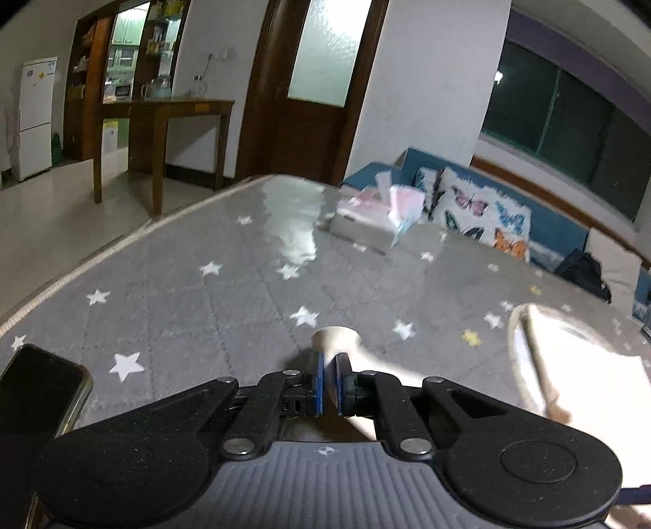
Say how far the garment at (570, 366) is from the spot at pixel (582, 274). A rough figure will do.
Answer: 166 centimetres
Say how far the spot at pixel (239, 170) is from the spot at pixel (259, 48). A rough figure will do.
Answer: 98 centimetres
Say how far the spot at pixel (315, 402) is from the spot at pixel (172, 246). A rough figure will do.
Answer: 27 centimetres
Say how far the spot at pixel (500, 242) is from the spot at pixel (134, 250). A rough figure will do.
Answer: 152 centimetres
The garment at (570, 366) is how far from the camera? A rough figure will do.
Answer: 27 centimetres
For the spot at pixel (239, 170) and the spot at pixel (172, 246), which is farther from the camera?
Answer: The spot at pixel (239, 170)
